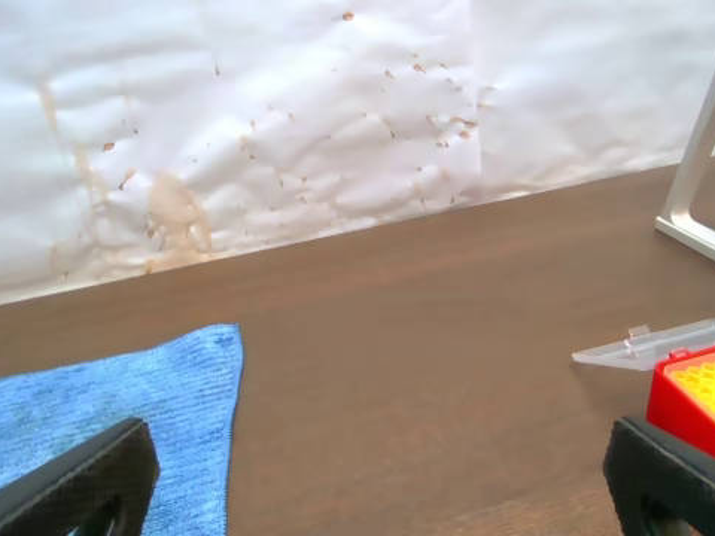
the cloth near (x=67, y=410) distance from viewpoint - 387 mm
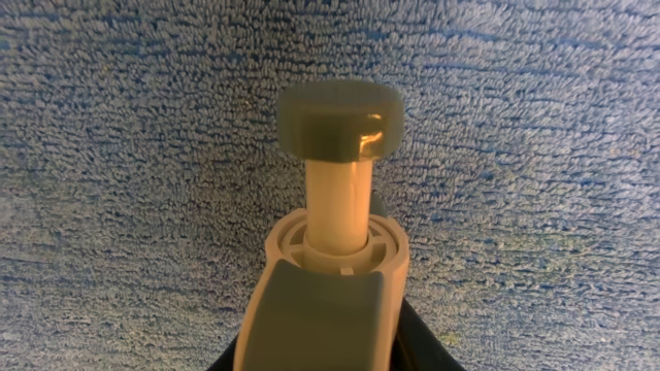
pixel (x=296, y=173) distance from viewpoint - 106 mm
